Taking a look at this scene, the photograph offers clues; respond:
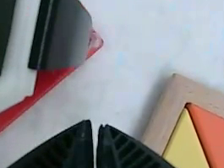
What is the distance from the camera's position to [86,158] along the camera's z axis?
0.126 meters

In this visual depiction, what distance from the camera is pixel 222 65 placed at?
0.595ft

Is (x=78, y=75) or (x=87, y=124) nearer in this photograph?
(x=87, y=124)

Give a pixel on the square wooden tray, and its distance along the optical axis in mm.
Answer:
[160, 117], 172 mm

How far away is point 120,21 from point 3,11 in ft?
0.321

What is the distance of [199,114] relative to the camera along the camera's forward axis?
0.172m

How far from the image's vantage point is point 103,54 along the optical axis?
0.181m

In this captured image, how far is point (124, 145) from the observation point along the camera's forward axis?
0.384 ft

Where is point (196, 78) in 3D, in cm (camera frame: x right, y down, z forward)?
(4.0, -0.3, 18.0)

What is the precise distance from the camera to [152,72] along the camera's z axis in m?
0.180

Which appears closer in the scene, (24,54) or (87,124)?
(24,54)

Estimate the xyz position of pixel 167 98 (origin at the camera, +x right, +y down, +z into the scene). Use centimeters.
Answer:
(2.5, 0.7, 17.3)

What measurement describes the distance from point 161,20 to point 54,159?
9.8 centimetres

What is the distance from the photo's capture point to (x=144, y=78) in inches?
7.08

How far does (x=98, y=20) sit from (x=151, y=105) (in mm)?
48

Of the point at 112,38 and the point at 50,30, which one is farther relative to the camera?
the point at 112,38

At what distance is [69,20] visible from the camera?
11.3 centimetres

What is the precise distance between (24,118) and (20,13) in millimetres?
91
